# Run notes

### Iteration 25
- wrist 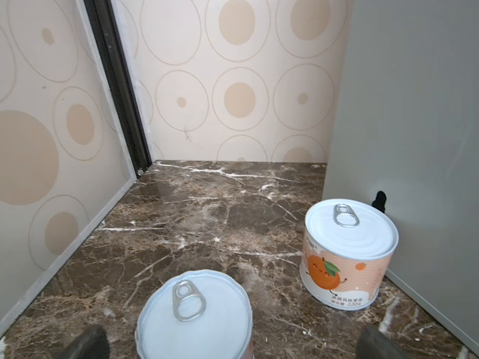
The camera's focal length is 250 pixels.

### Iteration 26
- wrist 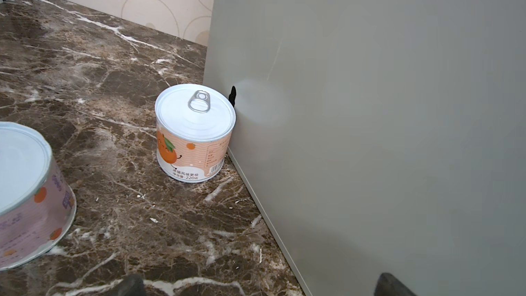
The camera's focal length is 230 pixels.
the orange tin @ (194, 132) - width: 6.7 centimeters.
